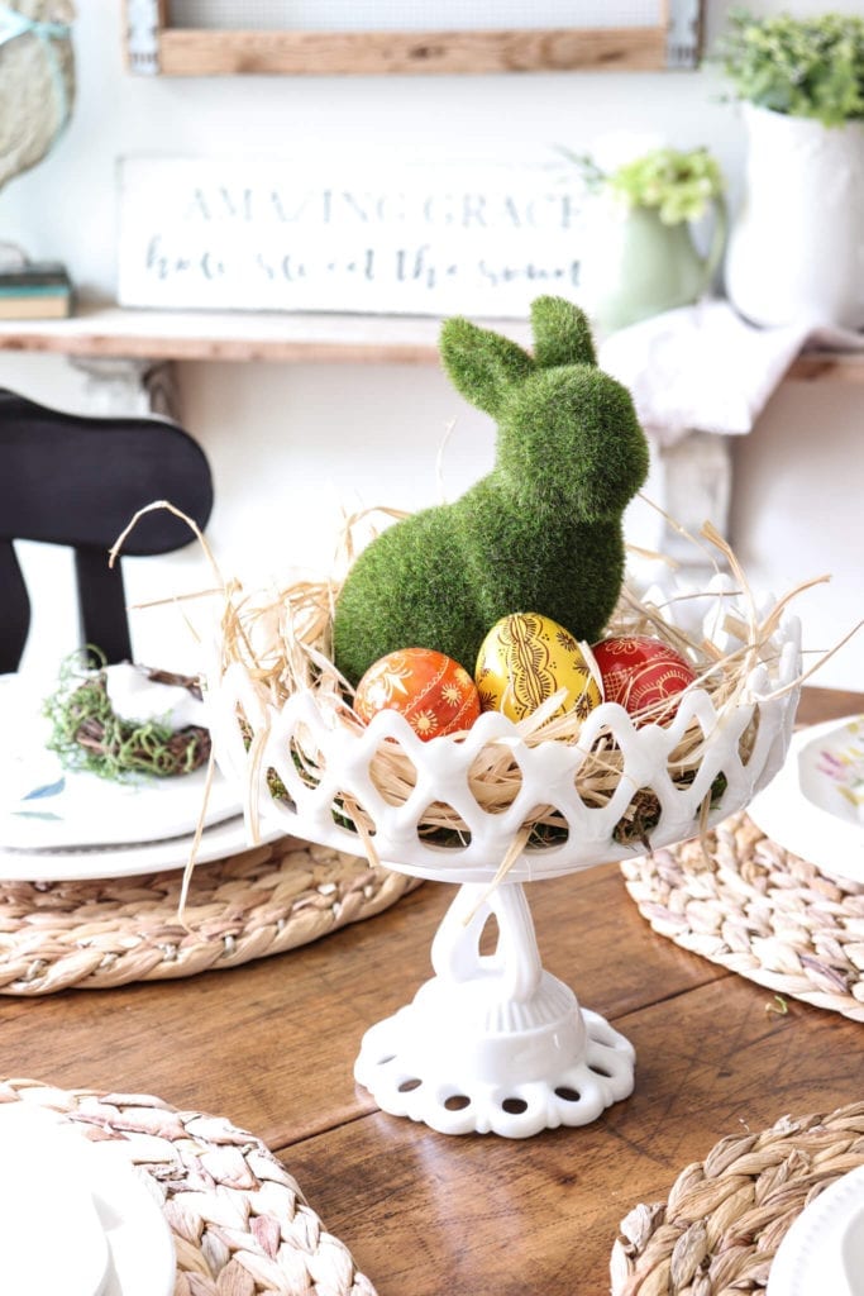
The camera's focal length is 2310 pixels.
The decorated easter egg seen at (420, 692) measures 0.04 m across.
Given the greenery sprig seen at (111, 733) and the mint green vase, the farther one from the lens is the mint green vase.
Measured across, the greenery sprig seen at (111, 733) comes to 0.09 m.
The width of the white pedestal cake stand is 0.27 m.
